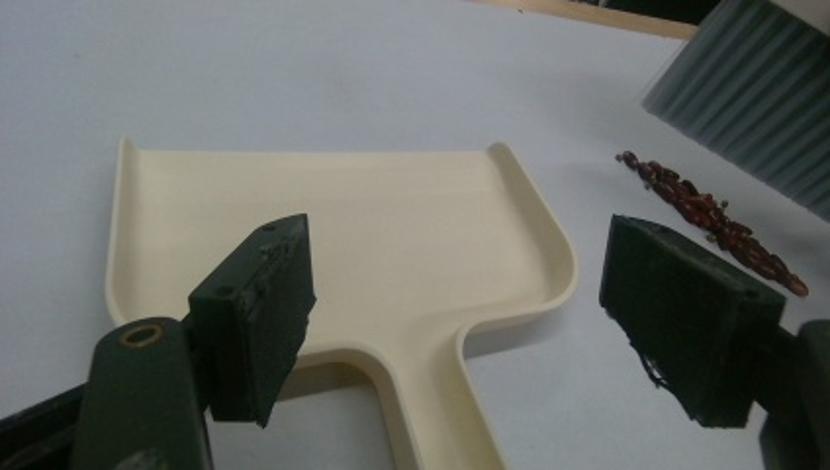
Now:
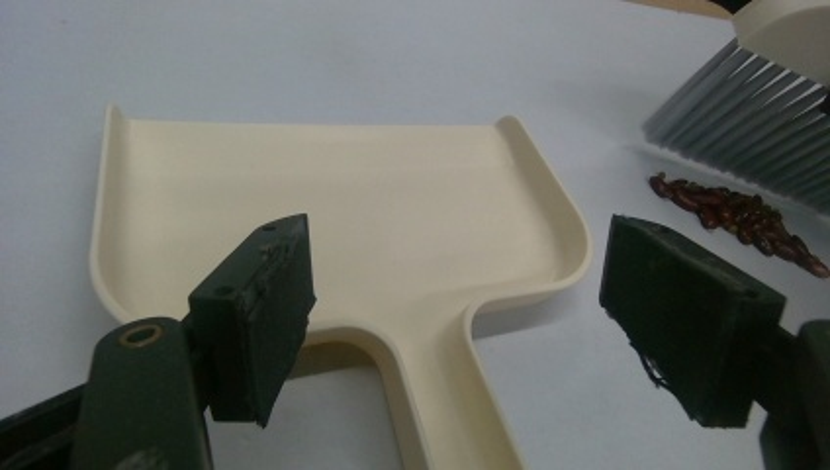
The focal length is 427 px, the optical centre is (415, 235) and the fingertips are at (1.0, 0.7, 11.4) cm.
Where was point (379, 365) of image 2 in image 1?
[376, 384]
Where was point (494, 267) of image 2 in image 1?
[485, 288]
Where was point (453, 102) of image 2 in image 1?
[445, 129]
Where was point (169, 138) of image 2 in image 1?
[177, 167]
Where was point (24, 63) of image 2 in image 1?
[40, 97]
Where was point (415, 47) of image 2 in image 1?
[410, 77]
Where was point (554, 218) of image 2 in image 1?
[543, 241]
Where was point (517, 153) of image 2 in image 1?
[508, 178]
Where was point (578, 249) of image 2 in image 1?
[565, 272]
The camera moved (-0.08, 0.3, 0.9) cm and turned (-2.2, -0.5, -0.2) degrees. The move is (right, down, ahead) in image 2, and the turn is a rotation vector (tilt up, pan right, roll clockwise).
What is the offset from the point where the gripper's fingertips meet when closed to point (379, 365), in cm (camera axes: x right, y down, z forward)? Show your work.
Same point in image 1: (376, 384)
Lens distortion: small
Corrected for the turn = (376, 384) rotated by (2.2, 0.5, 0.2) degrees = (380, 366)
Shift in x = 380 - 379 = 1 px, too small to triangulate
Depth by eye ~ 13.2 cm
Right of the camera = (x - centre x) * depth / focal length = (379 - 415) * 13.2 / 427 = -1.1 cm
Down from the camera = (y - centre y) * depth / focal length = (365 - 235) * 13.2 / 427 = 4.0 cm
Offset = (right, down, depth) - fingertips = (-1.1, 4.0, 13.2) - (1.0, 0.7, 11.4) = (-2.1, 3.3, 1.8) cm
Is that point where the fingertips would close? no
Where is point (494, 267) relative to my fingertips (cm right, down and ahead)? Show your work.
Same point in image 1: (485, 288)
Lens distortion: small
Corrected for the turn = (485, 288) rotated by (2.2, 0.5, 0.2) degrees = (488, 272)
Shift in x = 488 - 494 = -6 px, too small to triangulate
Depth by eye ~ 17.4 cm
Right of the camera = (x - centre x) * depth / focal length = (494 - 415) * 17.4 / 427 = 3.2 cm
Down from the camera = (y - centre y) * depth / focal length = (267 - 235) * 17.4 / 427 = 1.3 cm
Offset = (right, down, depth) - fingertips = (3.2, 1.3, 17.4) - (1.0, 0.7, 11.4) = (2.2, 0.6, 6.0) cm
Is that point where the fingertips would close? no
